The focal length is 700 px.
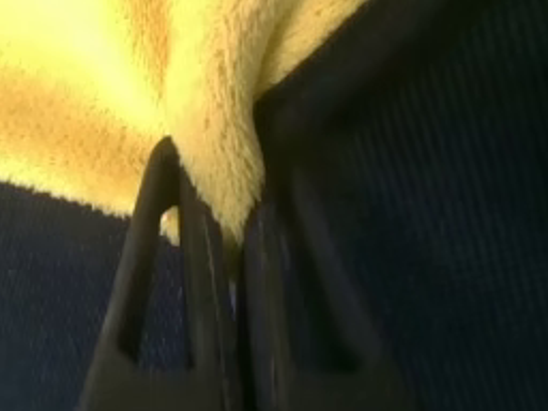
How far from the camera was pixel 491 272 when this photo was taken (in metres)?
0.127

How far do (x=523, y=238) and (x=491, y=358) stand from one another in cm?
2.4

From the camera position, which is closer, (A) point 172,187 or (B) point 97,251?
(A) point 172,187

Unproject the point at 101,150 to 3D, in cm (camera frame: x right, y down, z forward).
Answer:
(-3.2, -1.0, 12.6)

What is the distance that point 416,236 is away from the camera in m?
0.126

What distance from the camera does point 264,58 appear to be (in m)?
0.114

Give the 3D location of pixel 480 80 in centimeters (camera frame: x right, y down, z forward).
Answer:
(3.1, -1.9, 11.3)

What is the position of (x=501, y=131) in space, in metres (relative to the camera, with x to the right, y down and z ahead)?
(0.035, -0.012, 0.116)

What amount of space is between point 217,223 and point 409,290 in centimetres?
4.0

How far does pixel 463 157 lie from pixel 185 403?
0.065 metres

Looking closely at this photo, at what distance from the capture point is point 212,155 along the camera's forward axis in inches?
4.39

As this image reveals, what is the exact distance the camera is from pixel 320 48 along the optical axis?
0.114m

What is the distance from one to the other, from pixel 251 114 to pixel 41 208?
0.165 ft

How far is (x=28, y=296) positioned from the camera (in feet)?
0.477

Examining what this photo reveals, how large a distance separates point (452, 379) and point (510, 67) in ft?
0.193

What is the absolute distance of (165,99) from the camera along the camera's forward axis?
115 mm

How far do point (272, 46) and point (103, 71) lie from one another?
0.030m

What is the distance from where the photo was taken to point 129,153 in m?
0.125

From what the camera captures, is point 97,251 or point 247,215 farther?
point 97,251

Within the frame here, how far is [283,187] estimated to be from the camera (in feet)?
0.369

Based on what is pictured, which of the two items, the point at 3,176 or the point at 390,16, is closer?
the point at 390,16
